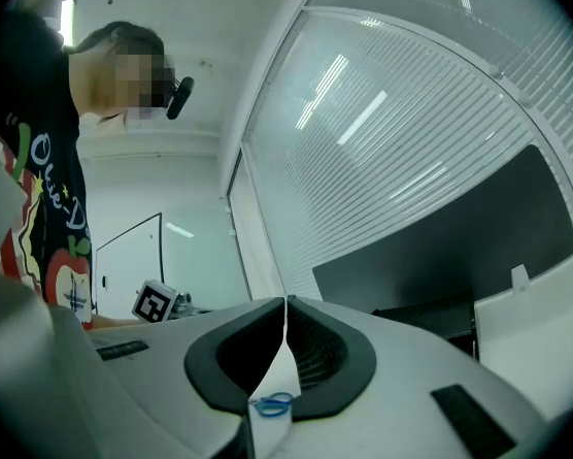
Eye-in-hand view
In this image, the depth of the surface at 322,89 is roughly 516 mm.
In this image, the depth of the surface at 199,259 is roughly 1620 mm.
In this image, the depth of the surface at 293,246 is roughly 825 mm.
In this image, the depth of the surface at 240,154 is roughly 1463 mm.
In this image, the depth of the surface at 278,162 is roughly 867 mm.
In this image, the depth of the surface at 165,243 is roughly 1552 mm.
